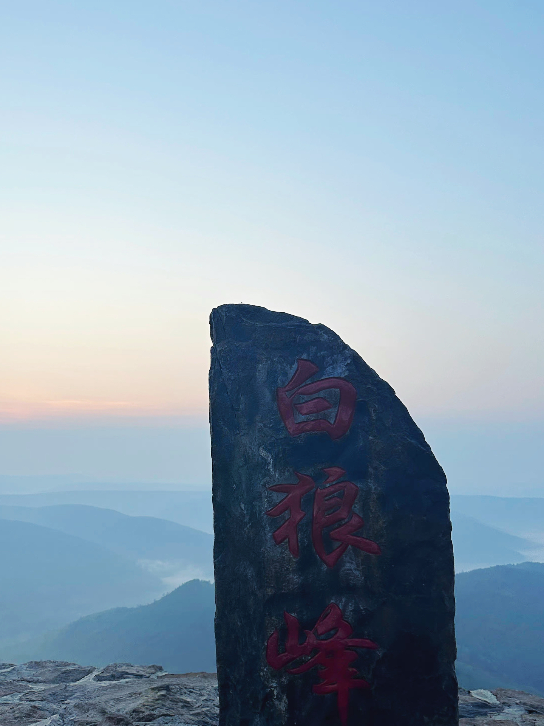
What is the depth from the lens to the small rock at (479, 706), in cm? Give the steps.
Opposite edges: (458, 708), (501, 707)
True size across the line of sight ≈ 36.2 cm
Apparent size = √((501 - 458)² + (708 - 707)²) = 43 px
Focal length ≈ 560 px
Depth = focal length · true size / apparent size = 560 · 36.2 / 43 = 471.4 cm
